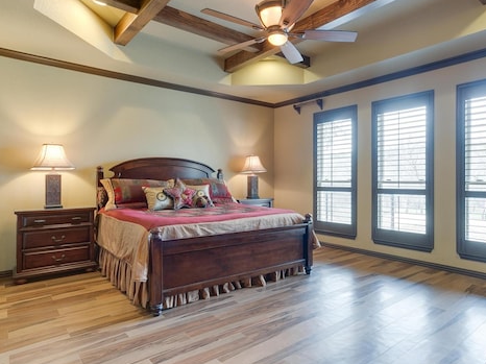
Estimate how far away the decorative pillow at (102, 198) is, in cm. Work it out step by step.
Edges: (102, 186), (102, 208)
Actual span ≈ 29.2 cm
Span in the image = 208 − 186 = 22 px
Focal length ≈ 320 px
Depth = focal length × actual span ÷ span in the image = 320 × 29.2 ÷ 22 = 424.7 cm
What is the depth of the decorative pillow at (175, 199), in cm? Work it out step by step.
Edges: (173, 187), (177, 209)
Actual span ≈ 29.7 cm
Span in the image = √((177 − 173)² + (209 − 187)²) = 22 px
Depth = focal length × actual span ÷ span in the image = 320 × 29.7 ÷ 22 = 432.0 cm
